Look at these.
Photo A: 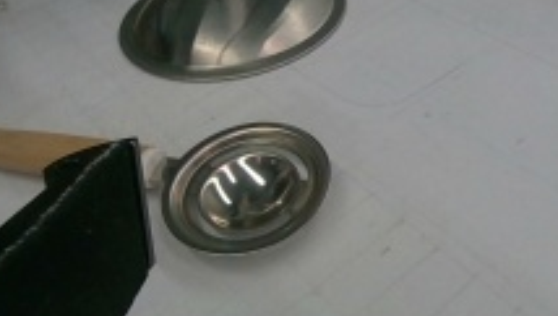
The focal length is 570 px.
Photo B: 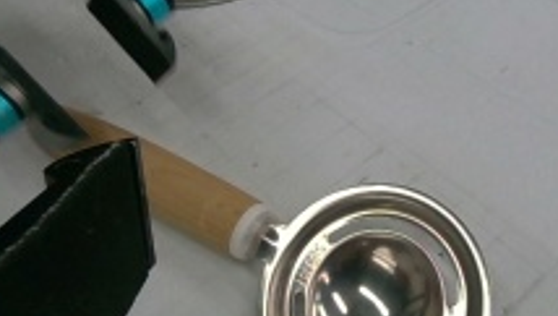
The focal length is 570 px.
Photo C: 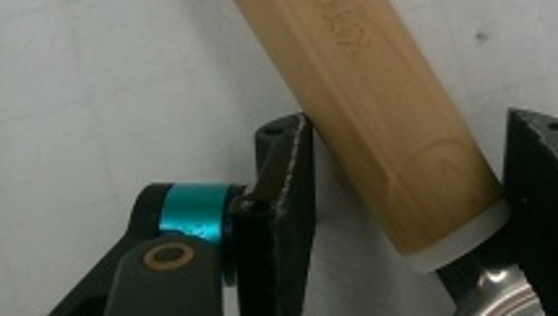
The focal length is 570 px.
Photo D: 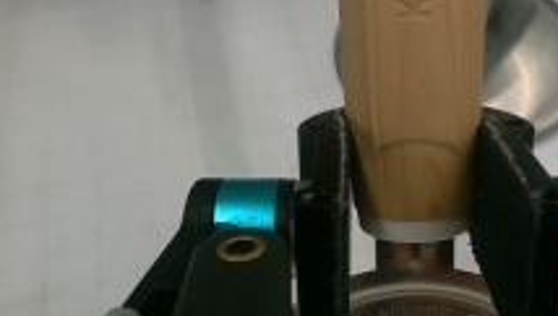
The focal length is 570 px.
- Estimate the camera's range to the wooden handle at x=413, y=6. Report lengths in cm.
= 8.0
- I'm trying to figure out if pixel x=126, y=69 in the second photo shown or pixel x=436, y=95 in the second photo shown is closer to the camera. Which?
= pixel x=436, y=95 in the second photo shown
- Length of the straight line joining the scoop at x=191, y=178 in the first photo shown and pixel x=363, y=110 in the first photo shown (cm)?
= 9.2
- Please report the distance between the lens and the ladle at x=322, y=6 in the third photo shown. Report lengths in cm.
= 9.1
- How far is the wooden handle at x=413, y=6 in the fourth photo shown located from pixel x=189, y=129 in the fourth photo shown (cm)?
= 23.6
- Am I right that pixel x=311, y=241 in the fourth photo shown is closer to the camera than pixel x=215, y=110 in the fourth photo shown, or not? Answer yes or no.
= yes
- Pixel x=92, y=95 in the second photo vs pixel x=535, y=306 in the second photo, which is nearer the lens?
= pixel x=535, y=306 in the second photo
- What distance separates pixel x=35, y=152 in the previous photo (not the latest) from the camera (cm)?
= 11.5
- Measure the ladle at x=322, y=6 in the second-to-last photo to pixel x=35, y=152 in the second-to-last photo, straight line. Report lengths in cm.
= 6.3
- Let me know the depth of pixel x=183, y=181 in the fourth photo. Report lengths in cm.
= 28.8
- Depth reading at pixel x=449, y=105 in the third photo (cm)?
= 9.1
